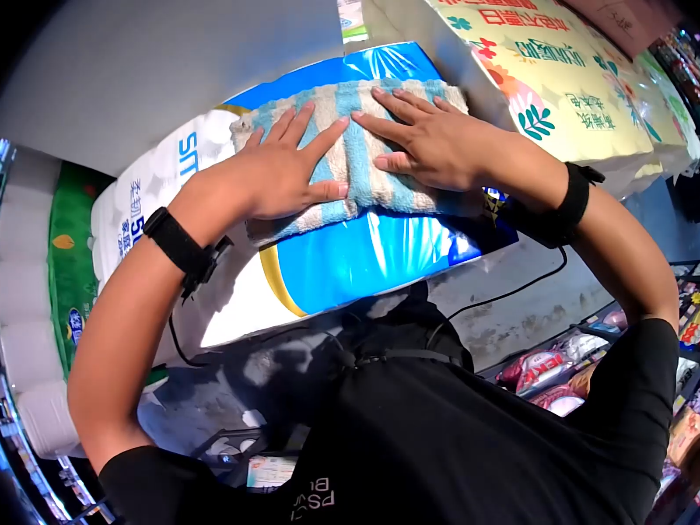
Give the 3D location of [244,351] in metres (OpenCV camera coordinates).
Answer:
(-0.625, 0.510, 1.437)

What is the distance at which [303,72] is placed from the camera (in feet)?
0.99

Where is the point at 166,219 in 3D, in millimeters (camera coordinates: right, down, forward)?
(-129, -32, 156)

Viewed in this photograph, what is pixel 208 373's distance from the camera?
1497 mm

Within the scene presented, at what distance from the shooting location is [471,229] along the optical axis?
0.871 feet

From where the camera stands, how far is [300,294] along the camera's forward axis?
27.9 cm

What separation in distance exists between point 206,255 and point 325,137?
0.17 meters

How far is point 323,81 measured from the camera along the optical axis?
0.30 metres

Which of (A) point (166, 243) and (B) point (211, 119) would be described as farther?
(B) point (211, 119)

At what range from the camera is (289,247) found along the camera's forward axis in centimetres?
28.3

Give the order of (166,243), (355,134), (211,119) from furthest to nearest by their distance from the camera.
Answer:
(211,119)
(355,134)
(166,243)

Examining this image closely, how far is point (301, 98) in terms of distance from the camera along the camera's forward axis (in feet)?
0.95

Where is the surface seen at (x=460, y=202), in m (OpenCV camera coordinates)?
(0.107, -0.061, 0.245)

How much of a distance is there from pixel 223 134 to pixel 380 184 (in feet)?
0.75

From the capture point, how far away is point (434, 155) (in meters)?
0.21

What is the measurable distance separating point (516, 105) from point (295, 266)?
292 millimetres

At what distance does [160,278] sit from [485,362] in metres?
1.54

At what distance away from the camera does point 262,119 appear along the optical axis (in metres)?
0.28

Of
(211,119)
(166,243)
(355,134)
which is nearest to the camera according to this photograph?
(166,243)

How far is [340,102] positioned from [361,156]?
0.297 feet

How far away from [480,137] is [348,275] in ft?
0.60

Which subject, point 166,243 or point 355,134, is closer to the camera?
point 166,243

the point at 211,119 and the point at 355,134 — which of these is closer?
the point at 355,134
